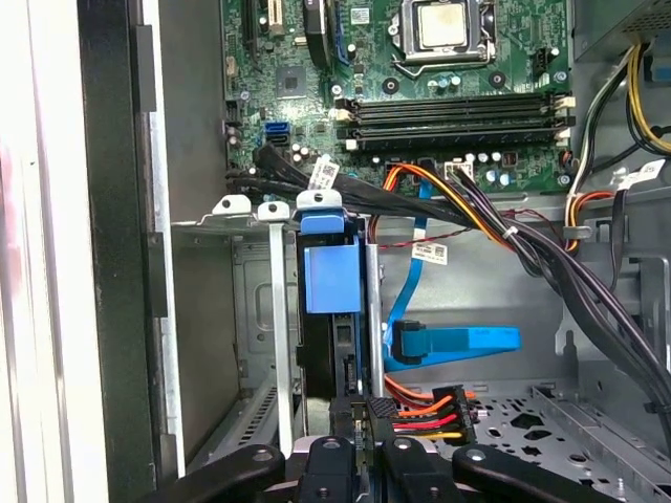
Input: For the log: distance between point [538, 422] and the silver blue-railed disk at [330, 277]?
Output: 19.5 centimetres.
Input: What's the 3D distance point [223, 103] to point [336, 451]?
Output: 26.0 centimetres.
Input: Taking depth into account, what's the distance between point [609, 121] and point [352, 259]?
Output: 25.5 centimetres.
